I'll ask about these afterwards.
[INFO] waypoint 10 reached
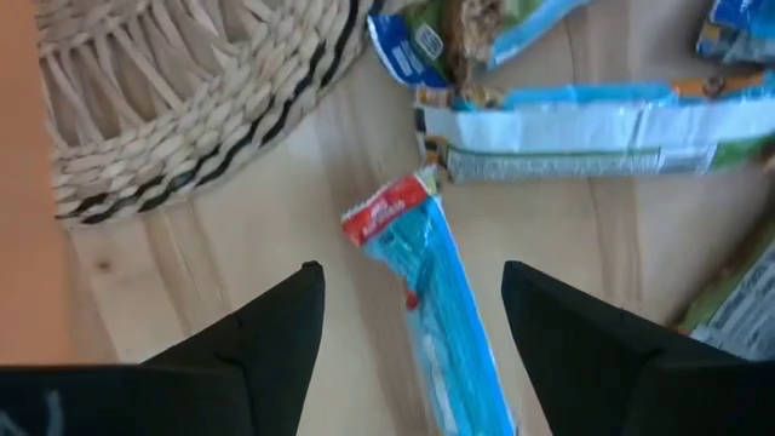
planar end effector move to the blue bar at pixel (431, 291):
0.6 centimetres right; 1.8 centimetres down
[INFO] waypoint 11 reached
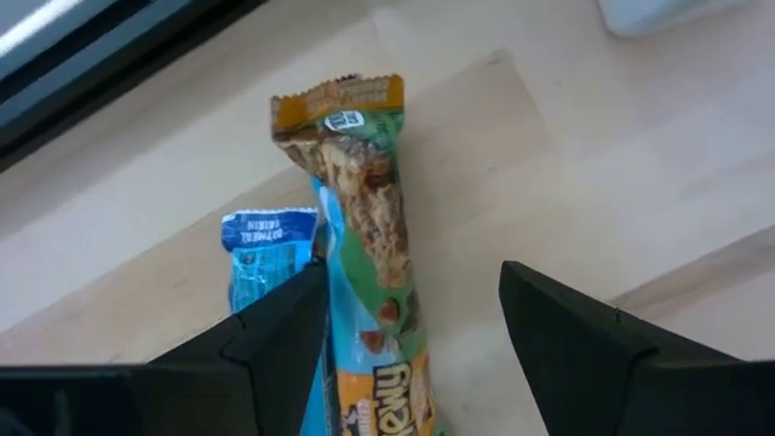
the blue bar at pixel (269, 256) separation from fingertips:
4.8 centimetres
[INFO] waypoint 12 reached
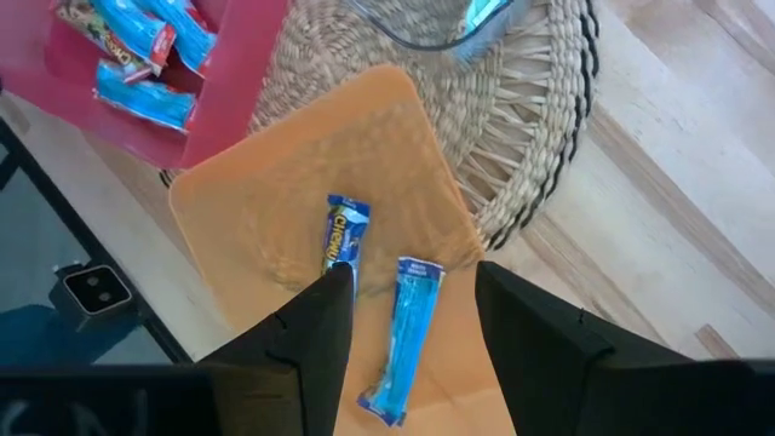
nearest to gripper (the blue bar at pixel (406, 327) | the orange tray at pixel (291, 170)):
the blue bar
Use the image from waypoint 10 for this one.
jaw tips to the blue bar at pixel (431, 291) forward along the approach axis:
2.5 centimetres
